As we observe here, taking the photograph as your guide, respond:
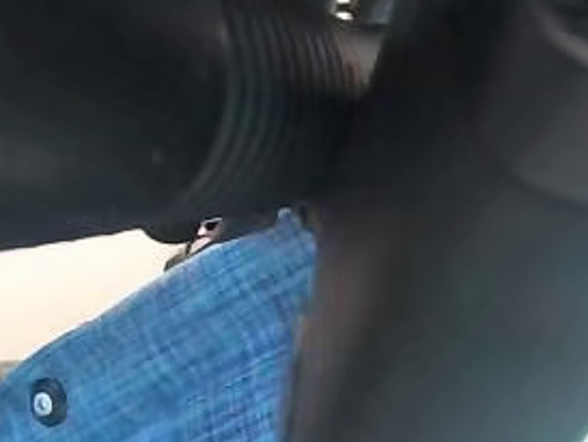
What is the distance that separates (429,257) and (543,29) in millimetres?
25

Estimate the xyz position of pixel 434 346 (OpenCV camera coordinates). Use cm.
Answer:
(1.5, 1.3, 7.1)

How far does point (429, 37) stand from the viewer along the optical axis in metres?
0.061

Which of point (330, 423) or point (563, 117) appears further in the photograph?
point (330, 423)

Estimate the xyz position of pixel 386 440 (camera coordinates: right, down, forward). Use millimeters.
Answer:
(11, 26, 80)

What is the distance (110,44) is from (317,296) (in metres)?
0.045

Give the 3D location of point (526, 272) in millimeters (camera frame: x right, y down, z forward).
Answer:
(22, 5, 64)

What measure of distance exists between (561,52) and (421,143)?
0.052 feet

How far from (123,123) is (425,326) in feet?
0.124

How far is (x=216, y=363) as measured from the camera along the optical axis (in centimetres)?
16.0

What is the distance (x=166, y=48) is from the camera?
0.055m

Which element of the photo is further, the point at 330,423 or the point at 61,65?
the point at 330,423

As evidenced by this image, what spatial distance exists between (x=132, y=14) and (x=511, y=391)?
55 millimetres

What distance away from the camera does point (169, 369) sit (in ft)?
0.538

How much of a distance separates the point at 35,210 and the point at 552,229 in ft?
0.147

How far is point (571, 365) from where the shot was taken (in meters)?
0.071

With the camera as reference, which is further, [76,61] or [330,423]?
[330,423]

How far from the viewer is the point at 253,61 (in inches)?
2.56

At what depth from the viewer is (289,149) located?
7.3cm

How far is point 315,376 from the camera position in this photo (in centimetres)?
8.4

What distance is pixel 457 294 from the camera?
0.218 feet
